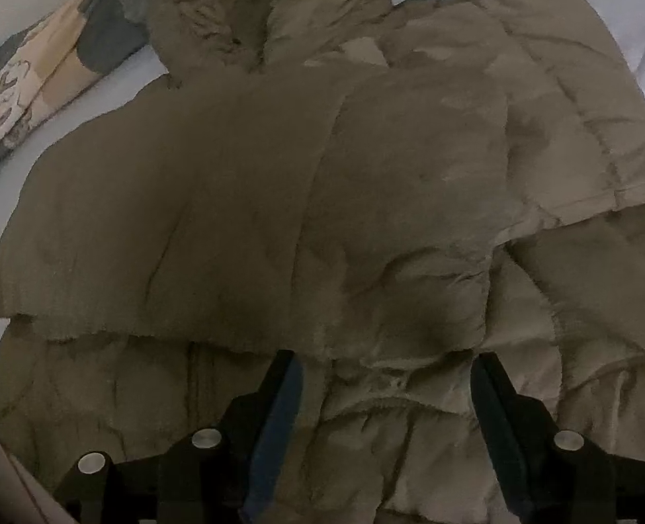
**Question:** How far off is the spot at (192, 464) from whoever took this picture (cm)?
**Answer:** About 7.2 centimetres.

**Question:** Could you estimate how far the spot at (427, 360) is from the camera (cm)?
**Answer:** About 14.7 centimetres.

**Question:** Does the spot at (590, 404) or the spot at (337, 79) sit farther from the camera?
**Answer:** The spot at (337, 79).

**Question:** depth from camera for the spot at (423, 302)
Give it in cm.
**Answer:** About 14.1 centimetres.

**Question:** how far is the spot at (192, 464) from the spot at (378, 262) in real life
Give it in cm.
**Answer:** About 9.7 centimetres.

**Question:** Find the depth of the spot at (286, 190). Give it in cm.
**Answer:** About 16.7 centimetres.

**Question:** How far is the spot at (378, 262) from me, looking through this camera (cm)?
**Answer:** About 14.7 centimetres.

